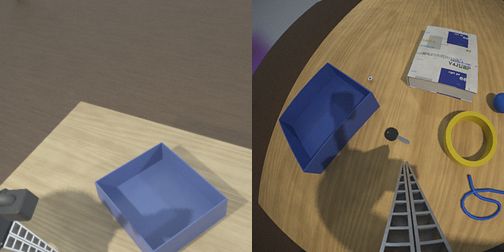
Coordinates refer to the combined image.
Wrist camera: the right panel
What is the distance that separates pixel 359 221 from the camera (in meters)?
0.21

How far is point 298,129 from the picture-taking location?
31.8 cm

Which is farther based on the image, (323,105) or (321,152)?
(323,105)

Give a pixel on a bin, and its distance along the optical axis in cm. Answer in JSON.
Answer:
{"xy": [325, 117], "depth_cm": 30.2}

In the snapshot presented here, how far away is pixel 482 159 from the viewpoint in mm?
167

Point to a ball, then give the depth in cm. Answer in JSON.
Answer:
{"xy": [502, 103], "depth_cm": 17.2}

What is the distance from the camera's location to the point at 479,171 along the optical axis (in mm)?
181

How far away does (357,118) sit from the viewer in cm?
24.5

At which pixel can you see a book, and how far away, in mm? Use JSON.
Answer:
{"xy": [445, 63], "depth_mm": 228}

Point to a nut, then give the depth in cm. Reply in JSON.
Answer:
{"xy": [370, 80], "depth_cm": 29.9}

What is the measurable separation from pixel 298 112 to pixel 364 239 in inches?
12.64

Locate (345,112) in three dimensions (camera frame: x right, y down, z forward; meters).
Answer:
(-0.068, -0.027, 0.289)

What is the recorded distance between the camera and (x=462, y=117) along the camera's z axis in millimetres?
199

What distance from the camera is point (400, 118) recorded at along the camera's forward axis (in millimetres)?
254

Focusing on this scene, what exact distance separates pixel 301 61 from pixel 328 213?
7.302ft

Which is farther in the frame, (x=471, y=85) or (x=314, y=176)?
(x=314, y=176)

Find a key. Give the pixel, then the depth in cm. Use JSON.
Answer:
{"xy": [394, 135], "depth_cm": 24.3}

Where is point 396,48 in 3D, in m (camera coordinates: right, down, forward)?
(0.044, -0.201, 0.323)

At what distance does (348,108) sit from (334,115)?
0.04m

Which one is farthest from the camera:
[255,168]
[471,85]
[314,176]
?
[255,168]

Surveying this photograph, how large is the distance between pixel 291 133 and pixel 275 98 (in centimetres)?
193.7

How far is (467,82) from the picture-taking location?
20.3 centimetres
